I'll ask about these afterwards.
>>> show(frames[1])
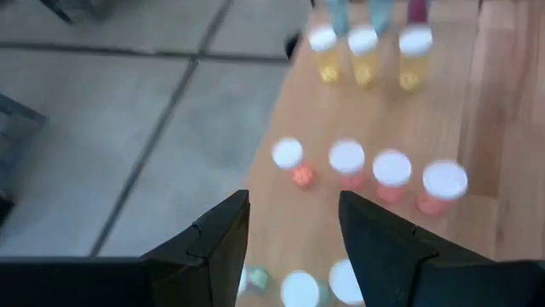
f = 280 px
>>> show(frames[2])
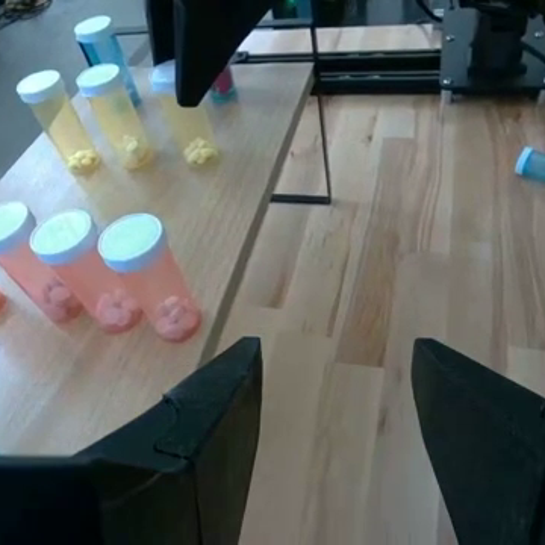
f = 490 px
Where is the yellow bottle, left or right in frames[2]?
Left.
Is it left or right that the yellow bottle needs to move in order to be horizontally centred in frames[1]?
Left.
